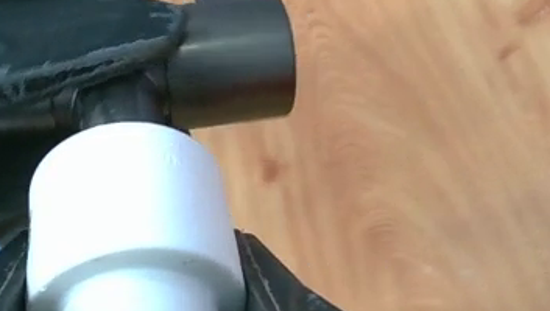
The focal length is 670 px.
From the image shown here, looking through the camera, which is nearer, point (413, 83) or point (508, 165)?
point (508, 165)

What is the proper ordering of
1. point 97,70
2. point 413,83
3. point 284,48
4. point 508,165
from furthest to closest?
1. point 413,83
2. point 508,165
3. point 284,48
4. point 97,70

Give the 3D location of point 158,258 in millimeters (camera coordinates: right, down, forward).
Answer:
(-18, 16, 101)

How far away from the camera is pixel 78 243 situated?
101 millimetres

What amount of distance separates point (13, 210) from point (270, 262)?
2.52 inches

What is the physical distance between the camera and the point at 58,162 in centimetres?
11.4

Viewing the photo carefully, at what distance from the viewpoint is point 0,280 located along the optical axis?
3.94 inches

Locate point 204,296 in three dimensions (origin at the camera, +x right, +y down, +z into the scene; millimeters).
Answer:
(-11, 22, 104)

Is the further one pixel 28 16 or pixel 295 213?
pixel 295 213

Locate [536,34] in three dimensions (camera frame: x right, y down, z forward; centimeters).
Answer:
(12.9, -6.1, 37.3)

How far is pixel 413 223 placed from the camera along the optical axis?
369 mm

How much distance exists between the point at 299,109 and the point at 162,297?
32.8 centimetres

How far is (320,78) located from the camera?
42.3cm

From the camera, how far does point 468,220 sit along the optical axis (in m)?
0.36

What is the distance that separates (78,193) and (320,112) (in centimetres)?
31.5

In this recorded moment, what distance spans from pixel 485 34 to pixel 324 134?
0.326 ft

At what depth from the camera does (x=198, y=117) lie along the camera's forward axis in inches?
5.93

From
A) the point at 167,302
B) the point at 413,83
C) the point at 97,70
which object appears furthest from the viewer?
the point at 413,83

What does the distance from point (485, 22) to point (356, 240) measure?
136 mm

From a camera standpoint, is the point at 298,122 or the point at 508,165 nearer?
the point at 508,165

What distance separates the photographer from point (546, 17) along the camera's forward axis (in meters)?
0.37

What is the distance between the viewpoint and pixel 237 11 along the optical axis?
0.496ft

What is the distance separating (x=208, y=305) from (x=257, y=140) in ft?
1.07
